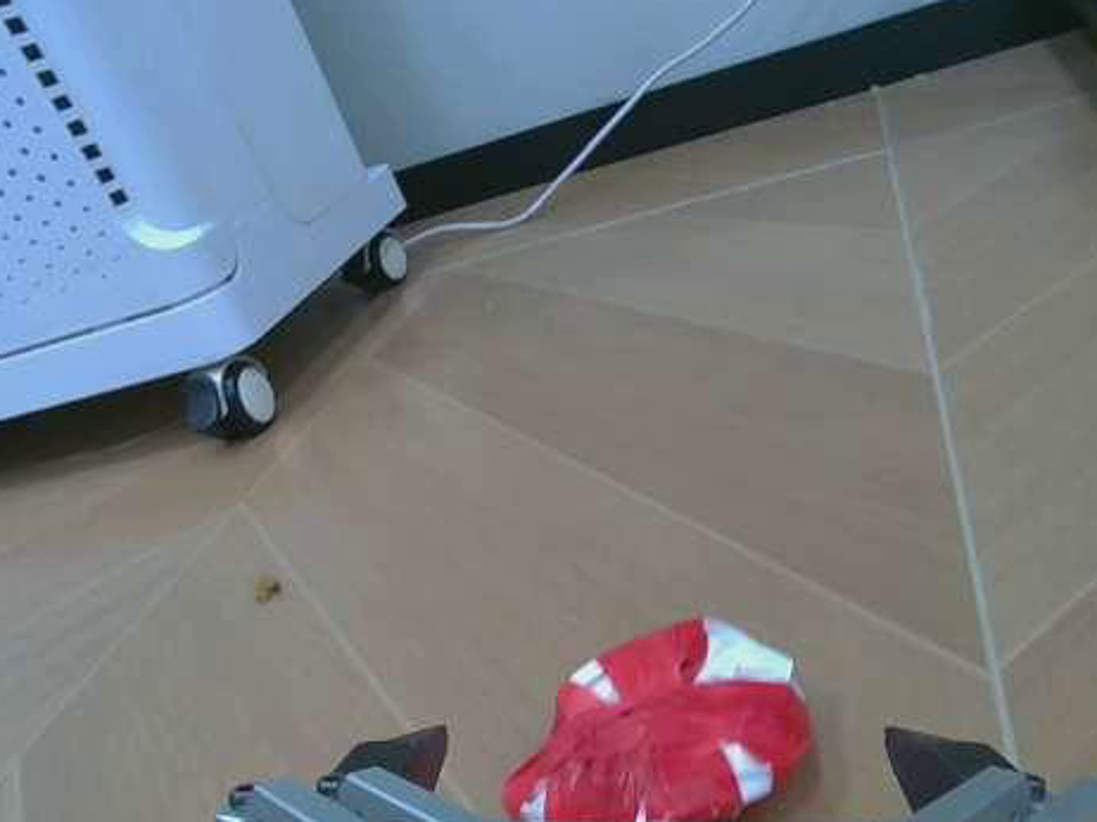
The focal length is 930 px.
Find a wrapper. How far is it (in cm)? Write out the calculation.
Pixel: (670, 721)
Edge pixels: (552, 722), (810, 722)
Span in pixels = 810 − 552 = 258 px
Real span ≈ 7.4 cm
Distance = focal length × real span / span in pixels = 930 × 7.4 / 258 = 26.7 cm
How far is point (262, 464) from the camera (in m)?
0.605
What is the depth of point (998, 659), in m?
0.281
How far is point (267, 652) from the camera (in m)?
0.416
